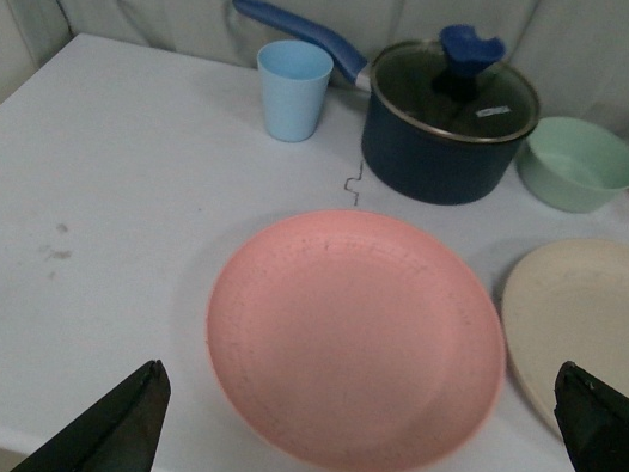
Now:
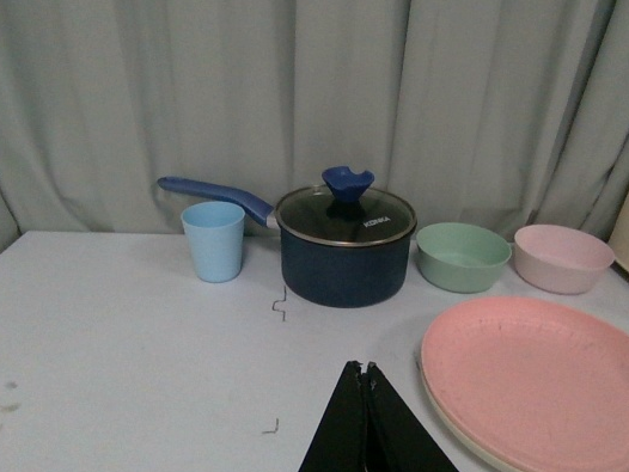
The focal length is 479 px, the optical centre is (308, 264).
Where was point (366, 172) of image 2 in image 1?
[495, 40]
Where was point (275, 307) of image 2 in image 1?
[348, 186]
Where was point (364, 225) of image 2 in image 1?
[475, 113]
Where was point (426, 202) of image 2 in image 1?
[552, 85]
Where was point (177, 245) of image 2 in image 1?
[246, 83]
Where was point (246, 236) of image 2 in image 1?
[328, 88]
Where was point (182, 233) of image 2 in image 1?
[254, 68]
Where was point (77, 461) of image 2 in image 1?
[126, 329]
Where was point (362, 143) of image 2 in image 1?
out of view
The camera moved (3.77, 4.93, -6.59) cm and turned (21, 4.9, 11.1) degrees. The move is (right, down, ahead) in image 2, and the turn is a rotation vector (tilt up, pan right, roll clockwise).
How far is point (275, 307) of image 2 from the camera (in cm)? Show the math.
Match in image 1: (348, 186)
Lens distortion: small
Corrected for the turn = (348, 186) rotated by (-21, -4.9, -11.1) degrees = (308, 360)
Disparity in y = 360 − 307 = 53 px
Pixels from centre = 360 − 264 = 96 px
Depth = (focal length × move down − pixels from centre × move ahead) / disparity = (479 × 4.93 − 96 × (-6.59)) / 53 = (2361.47 − (-632.64)) / 53 = 2994.11 / 53 = 56.5 cm
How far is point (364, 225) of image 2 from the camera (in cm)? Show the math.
Match in image 1: (475, 113)
Lens distortion: small
Corrected for the turn = (475, 113) rotated by (-21, -4.9, -11.1) degrees = (409, 271)
Disparity in y = 271 − 225 = 46 px
Pixels from centre = 271 − 264 = 7 px
Depth = (focal length × move down − pixels from centre × move ahead) / disparity = (479 × 4.93 − 7 × (-6.59)) / 46 = (2361.47 − (-46.13)) / 46 = 2407.6 / 46 = 52.3 cm
